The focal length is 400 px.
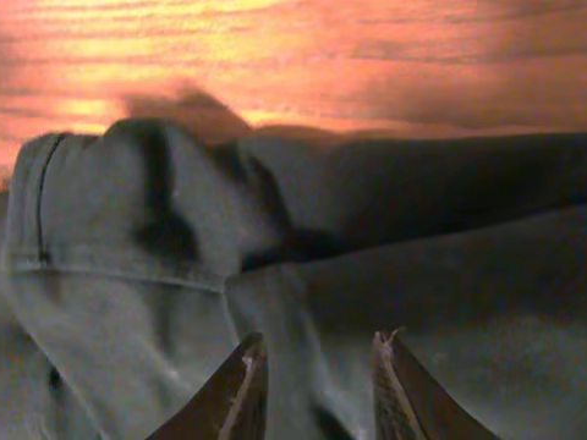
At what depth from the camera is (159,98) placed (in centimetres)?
18.6

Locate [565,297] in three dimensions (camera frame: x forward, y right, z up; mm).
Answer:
(125, 90, -26)

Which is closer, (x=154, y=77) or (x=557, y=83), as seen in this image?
(x=557, y=83)

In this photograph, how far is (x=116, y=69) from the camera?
19.1 cm

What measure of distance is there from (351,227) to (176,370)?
84 mm

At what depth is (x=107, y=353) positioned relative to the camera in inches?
6.12

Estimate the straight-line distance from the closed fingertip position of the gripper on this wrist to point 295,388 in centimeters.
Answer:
5.3

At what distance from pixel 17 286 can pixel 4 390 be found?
0.062 m

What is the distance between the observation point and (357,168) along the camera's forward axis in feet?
0.500

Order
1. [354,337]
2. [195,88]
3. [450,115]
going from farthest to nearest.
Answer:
[195,88], [450,115], [354,337]

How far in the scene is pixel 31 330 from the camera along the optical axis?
0.161 m

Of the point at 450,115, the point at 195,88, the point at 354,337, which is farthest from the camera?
the point at 195,88

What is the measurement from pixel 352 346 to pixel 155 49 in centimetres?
15.7

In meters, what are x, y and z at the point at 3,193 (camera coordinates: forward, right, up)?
(0.189, -0.133, 0.012)

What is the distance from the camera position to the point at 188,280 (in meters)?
0.149

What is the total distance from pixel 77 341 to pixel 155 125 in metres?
0.090

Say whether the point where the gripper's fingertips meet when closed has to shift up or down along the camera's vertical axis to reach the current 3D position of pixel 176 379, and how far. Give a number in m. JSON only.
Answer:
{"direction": "down", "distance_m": 0.025}

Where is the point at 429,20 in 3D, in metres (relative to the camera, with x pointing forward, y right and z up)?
(0.158, 0.056, 0.082)

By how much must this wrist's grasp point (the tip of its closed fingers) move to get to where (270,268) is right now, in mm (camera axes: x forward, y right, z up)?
(50, -13, 17)

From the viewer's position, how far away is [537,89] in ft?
0.487

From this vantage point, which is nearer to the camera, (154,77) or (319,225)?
(319,225)

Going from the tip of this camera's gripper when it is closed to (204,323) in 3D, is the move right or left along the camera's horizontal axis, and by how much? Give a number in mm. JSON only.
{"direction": "left", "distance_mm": 38}

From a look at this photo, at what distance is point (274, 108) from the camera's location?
17.3 cm

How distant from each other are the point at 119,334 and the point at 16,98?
13.6cm

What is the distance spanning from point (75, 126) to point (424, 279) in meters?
0.175

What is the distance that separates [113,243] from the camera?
5.86 inches

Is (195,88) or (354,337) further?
(195,88)
